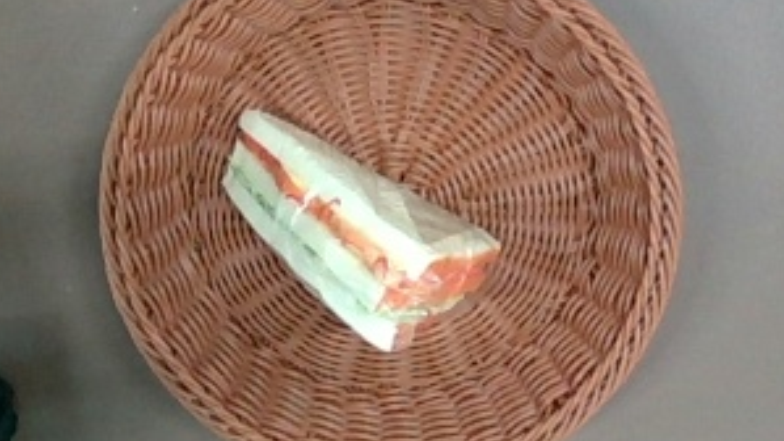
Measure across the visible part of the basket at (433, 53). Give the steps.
Real span ≈ 29.2 cm
Edges: (100, 207), (680, 207)
Apparent span = 680 - 100 = 580 px
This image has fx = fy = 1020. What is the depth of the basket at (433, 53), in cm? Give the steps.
Distance = focal length * real span / apparent span = 1020 * 29.2 / 580 = 51.4 cm
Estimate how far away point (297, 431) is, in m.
0.551
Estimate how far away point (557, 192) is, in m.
0.547
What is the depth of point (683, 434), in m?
0.595
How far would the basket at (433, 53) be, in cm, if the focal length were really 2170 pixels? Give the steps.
Distance = focal length * real span / apparent span = 2170 * 29.2 / 580 = 109.2 cm
